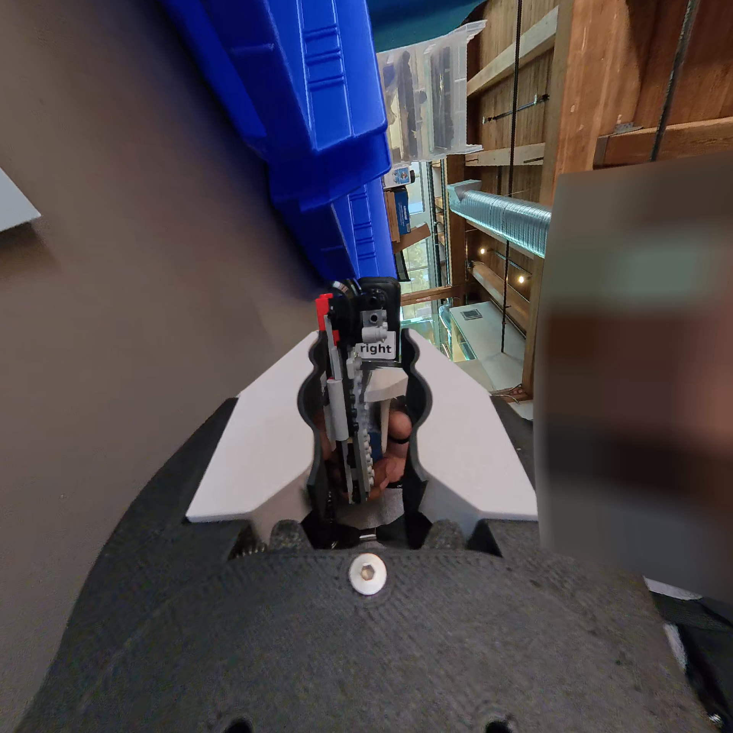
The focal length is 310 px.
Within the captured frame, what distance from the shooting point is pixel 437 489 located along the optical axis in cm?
6.8

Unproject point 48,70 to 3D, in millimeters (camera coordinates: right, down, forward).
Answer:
(-91, -85, 88)

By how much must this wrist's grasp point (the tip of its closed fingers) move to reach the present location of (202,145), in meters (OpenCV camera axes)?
(-0.089, -0.104, 0.014)

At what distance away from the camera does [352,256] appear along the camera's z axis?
1.438ft

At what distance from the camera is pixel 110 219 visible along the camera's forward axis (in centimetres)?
10.1

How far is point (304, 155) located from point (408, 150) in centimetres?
152.4

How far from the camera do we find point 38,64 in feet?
0.28

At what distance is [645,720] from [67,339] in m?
0.13

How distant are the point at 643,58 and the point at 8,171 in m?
4.50

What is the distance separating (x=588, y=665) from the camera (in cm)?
4.1

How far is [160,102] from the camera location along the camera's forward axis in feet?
0.45

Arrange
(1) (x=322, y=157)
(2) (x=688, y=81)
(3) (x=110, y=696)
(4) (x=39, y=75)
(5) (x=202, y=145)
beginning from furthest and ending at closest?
1. (2) (x=688, y=81)
2. (1) (x=322, y=157)
3. (5) (x=202, y=145)
4. (4) (x=39, y=75)
5. (3) (x=110, y=696)

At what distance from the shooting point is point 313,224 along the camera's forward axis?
0.27 metres

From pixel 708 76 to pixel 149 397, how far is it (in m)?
3.92

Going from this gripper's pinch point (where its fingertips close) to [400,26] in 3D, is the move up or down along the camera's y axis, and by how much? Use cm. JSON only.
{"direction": "up", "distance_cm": 41.2}

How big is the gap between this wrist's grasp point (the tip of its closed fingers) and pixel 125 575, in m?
0.12

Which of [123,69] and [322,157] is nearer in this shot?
[123,69]

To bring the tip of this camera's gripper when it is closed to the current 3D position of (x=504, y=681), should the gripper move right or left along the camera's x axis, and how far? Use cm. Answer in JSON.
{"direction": "right", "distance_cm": 1.8}

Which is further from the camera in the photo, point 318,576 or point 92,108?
point 92,108

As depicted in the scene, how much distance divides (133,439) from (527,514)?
4.39 inches

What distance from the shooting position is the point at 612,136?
2816 mm

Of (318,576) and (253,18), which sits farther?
(253,18)

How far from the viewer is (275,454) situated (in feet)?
0.25

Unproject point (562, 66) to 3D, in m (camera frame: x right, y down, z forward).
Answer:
(1.789, -2.736, 2.806)

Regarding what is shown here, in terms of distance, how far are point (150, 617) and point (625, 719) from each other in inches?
2.52

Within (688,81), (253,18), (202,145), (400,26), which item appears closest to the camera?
(253,18)

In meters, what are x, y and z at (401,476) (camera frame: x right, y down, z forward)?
(0.035, 0.108, 0.301)
